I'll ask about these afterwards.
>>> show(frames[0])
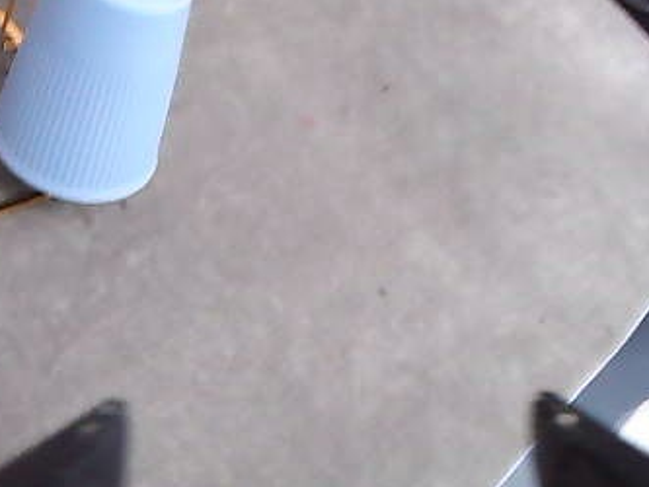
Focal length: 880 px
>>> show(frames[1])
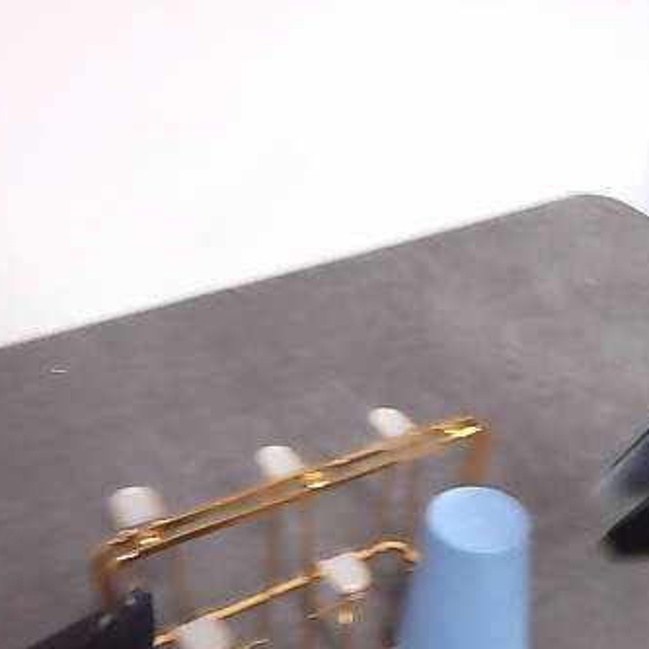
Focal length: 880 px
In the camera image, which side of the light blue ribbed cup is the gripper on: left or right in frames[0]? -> Right.
